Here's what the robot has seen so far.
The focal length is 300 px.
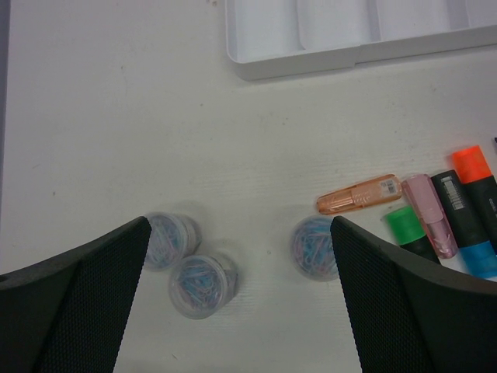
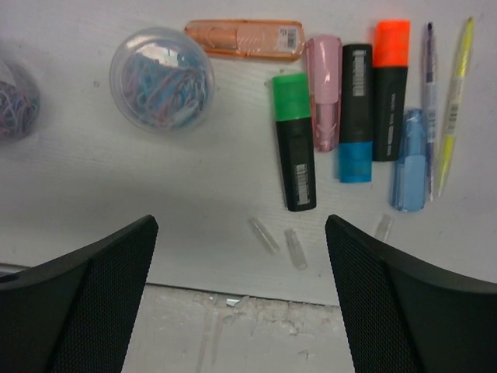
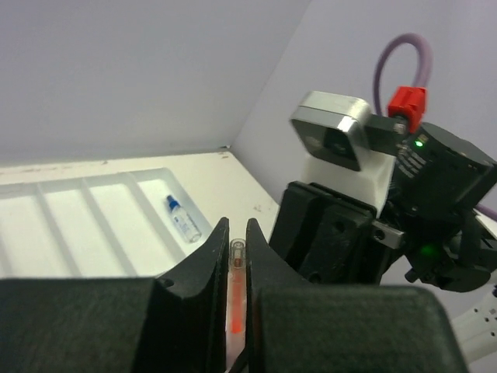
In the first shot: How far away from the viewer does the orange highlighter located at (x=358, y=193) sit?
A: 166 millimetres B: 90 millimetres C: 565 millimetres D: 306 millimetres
D
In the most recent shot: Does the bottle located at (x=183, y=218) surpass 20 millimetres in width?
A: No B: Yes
B
